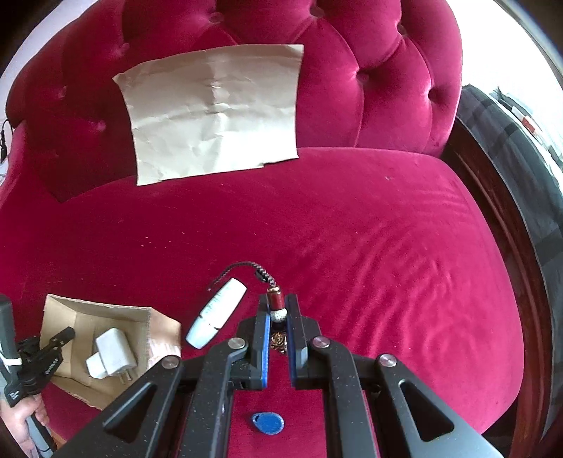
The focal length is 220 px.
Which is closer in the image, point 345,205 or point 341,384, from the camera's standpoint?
point 341,384

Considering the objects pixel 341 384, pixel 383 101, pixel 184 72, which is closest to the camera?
pixel 341 384

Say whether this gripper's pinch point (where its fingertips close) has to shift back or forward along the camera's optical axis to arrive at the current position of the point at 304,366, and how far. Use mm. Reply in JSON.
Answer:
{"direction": "back", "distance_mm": 61}

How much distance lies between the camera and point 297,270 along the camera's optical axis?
0.258 metres

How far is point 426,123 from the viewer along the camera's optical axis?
0.347 meters

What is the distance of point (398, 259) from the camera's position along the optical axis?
0.260 meters

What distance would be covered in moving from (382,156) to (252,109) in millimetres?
264

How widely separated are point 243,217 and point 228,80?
0.230 meters

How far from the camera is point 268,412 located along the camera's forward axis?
0.176 m

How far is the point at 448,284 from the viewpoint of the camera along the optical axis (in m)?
0.241

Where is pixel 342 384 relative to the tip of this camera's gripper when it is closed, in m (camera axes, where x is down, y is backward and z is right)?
(0.006, 0.076, 0.018)

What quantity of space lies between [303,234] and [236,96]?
0.847 feet

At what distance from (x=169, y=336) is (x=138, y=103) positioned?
37.7 centimetres

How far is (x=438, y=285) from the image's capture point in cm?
24.1

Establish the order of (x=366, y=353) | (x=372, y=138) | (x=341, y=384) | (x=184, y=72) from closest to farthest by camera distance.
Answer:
(x=341, y=384) < (x=366, y=353) < (x=184, y=72) < (x=372, y=138)

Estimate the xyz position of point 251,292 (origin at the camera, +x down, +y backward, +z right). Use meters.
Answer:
(0.057, -0.246, -0.032)

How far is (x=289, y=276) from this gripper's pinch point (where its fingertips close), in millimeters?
126

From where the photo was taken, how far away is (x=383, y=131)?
37.2cm

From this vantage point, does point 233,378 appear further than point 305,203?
No

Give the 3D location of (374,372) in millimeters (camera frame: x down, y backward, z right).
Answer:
(47, -62, 34)

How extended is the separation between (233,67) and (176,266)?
0.308 metres

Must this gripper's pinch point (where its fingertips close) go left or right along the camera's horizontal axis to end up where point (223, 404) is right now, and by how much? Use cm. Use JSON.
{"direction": "left", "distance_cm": 1.6}

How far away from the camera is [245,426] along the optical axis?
16.7 centimetres

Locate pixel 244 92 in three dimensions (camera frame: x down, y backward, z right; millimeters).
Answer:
(-252, -296, -57)

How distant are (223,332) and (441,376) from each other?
0.934 ft

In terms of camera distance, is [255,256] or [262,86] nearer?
[255,256]

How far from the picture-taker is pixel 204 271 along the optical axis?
0.852ft
